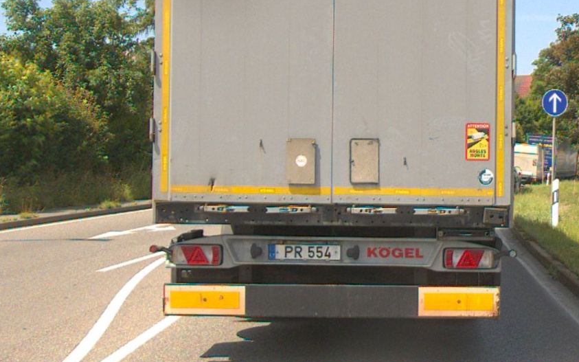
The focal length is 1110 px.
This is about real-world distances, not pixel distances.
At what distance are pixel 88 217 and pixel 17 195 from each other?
157 centimetres

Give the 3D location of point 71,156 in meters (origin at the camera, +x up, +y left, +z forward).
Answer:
(0.59, 5.51, 28.95)

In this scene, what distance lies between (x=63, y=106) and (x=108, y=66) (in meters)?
4.33

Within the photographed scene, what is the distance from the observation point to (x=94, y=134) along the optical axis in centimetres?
2963

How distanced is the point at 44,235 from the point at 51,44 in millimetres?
14533

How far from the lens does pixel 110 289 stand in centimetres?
1251

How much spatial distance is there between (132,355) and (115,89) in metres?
24.2

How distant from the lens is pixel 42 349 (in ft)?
29.1

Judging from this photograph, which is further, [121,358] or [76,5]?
[76,5]

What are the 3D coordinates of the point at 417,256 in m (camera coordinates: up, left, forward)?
(-0.52, -0.92, 7.93)

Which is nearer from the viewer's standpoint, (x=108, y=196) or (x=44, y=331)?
(x=44, y=331)

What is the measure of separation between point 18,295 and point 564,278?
6.47 meters

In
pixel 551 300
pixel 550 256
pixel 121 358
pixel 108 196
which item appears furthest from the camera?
pixel 108 196

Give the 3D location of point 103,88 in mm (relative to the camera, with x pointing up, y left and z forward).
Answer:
(2508, 5238, 32123)

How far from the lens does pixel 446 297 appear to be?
25.4 feet

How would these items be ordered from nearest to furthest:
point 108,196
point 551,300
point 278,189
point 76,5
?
point 278,189, point 551,300, point 108,196, point 76,5

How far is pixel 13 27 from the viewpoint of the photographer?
32.5m

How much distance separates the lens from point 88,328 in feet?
32.2

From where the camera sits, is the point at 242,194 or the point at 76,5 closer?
the point at 242,194

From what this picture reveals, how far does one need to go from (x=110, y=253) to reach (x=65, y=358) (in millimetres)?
8590

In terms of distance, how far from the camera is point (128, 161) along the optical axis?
34.6 meters

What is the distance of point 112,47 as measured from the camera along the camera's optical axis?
33576 millimetres

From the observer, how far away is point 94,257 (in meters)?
16.2
